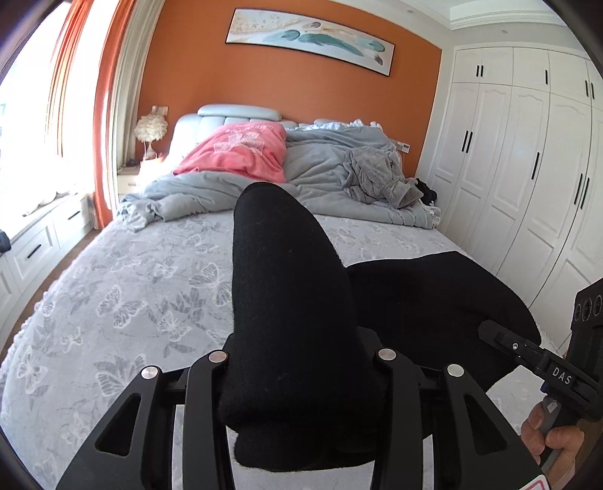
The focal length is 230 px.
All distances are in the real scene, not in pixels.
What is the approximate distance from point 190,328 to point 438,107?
105.26 inches

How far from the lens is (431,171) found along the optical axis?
6.925ft

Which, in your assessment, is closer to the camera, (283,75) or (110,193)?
(110,193)

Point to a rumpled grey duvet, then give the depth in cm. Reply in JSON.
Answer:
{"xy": [339, 166], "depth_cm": 132.5}

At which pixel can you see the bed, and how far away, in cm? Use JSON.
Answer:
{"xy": [132, 294], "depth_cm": 43.4}

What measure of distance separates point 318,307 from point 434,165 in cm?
258.0

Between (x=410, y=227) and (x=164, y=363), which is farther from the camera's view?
(x=410, y=227)

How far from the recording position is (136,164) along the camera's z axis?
59.98 inches

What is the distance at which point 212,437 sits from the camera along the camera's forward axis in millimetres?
44

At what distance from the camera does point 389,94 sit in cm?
168.9

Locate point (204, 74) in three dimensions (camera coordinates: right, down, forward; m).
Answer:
(-0.818, -1.473, 1.377)

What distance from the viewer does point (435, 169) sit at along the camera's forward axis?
2061 millimetres

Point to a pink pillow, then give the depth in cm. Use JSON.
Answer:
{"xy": [237, 150], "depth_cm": 105.6}

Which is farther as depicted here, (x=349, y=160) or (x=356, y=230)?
(x=349, y=160)

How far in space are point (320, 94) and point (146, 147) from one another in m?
1.557

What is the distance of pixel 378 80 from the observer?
1.607 meters

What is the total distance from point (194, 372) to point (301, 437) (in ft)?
0.141

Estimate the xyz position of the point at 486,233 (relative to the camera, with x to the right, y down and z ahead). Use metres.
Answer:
(1.492, -0.165, 1.466)

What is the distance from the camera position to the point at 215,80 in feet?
4.672

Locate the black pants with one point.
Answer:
[286,283]

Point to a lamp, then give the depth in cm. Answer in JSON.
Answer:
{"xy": [150, 130], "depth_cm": 136.2}

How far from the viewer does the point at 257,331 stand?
80mm
